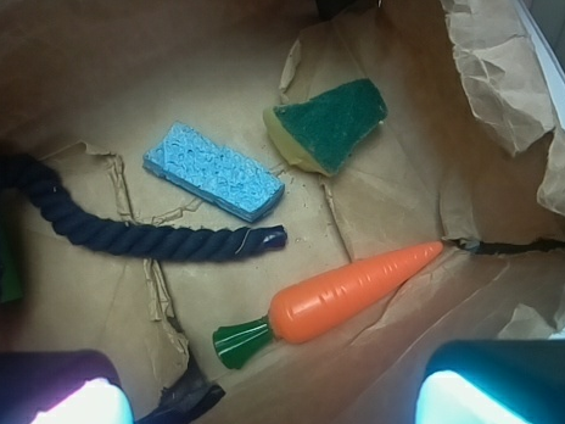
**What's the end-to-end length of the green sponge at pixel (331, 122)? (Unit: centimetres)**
close to 5.8 cm

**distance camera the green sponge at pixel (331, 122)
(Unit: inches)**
Depth: 7.6 in.

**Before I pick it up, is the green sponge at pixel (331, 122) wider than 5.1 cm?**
no

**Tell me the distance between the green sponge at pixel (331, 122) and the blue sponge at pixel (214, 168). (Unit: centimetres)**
approx 6.2 cm

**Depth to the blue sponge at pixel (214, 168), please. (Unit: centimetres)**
Maybe 20.6 cm.

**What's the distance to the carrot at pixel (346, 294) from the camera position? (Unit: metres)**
The depth is 0.204 m.

